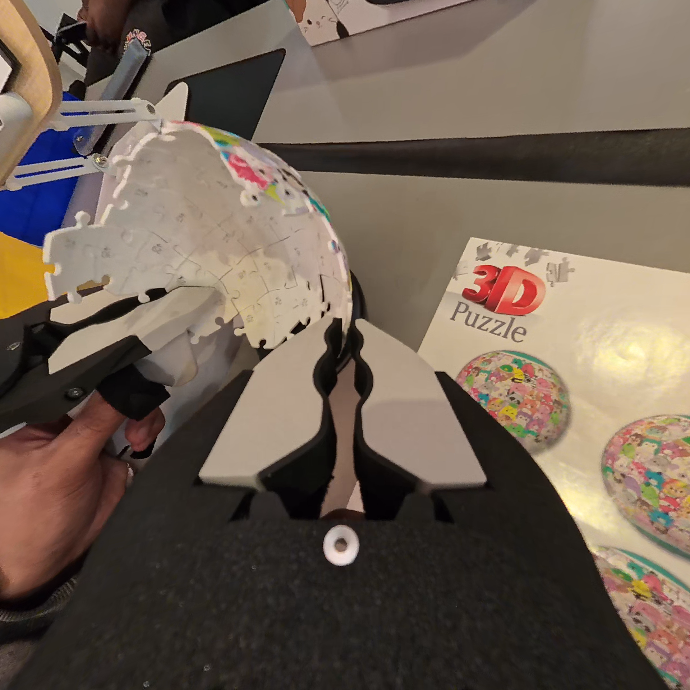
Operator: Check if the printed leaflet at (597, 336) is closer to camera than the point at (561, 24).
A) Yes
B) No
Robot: A)
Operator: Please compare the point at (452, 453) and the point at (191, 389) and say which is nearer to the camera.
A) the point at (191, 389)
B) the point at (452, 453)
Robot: B)
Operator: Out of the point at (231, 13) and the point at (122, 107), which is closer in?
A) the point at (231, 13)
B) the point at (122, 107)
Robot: B)
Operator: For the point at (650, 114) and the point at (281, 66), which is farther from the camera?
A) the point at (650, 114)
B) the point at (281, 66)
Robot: B)
